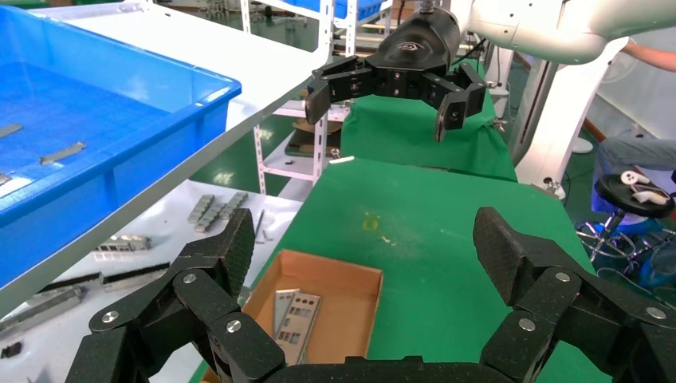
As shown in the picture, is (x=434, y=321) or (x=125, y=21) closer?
(x=434, y=321)

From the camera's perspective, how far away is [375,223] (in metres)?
0.749

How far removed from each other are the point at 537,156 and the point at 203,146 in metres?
1.865

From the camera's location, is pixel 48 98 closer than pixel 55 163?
No

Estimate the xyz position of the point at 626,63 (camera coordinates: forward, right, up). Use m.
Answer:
(2.823, 2.359, 1.087)

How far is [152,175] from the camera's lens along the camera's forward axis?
1.083 ft

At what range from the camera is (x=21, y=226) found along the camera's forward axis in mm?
222

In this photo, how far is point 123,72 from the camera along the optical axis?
0.450 m

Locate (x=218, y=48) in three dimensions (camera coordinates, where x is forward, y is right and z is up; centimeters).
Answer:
(71.1, -24.9, 30.4)

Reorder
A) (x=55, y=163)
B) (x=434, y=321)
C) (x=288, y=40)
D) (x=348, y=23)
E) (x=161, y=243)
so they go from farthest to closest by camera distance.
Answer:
(x=288, y=40)
(x=348, y=23)
(x=161, y=243)
(x=434, y=321)
(x=55, y=163)

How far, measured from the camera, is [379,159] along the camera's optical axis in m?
1.492

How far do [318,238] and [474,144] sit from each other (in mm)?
936

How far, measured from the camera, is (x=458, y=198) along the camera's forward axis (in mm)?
842

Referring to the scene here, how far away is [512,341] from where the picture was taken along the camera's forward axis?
0.080 m

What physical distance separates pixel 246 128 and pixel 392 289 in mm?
356

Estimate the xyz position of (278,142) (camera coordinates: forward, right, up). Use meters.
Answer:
(2.635, -0.457, 0.405)

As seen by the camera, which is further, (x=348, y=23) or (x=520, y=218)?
(x=348, y=23)

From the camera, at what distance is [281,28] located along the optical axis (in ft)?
13.372

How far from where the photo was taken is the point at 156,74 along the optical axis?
441 mm

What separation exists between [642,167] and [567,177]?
1020mm

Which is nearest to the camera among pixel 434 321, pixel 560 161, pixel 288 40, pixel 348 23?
pixel 434 321

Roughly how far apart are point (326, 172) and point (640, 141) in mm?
1841

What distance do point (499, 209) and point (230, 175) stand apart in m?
1.824
